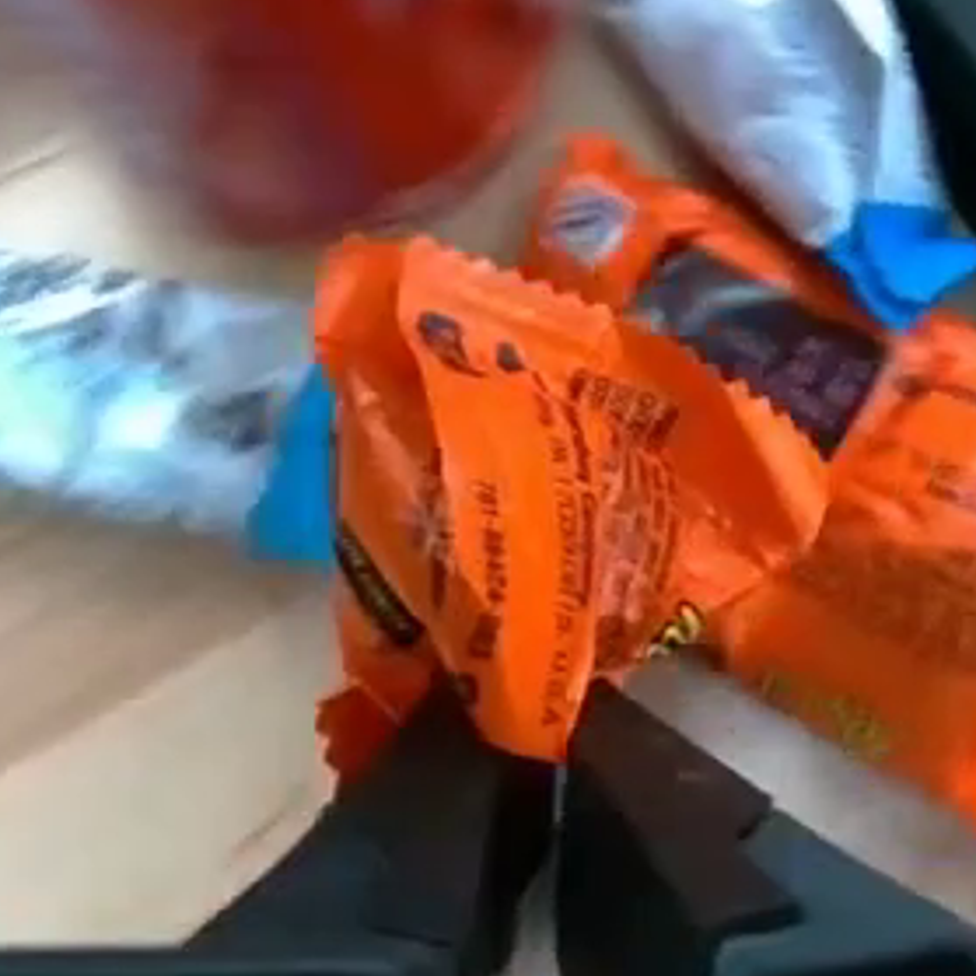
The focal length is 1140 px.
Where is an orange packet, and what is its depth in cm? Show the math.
Location: (582, 488)
Edge pixels: (336, 505), (823, 496)
Apparent span = sqrt((823 - 336)**2 + (505 - 496)**2) = 487 px
True span ~ 4.3 cm
Depth = focal length * true span / apparent span = 1140 * 4.3 / 487 = 10.1 cm
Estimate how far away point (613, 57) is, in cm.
14.5
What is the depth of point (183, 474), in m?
0.131
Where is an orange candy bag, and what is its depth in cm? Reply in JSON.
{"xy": [953, 638], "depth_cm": 11.9}
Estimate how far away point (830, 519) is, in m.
0.119
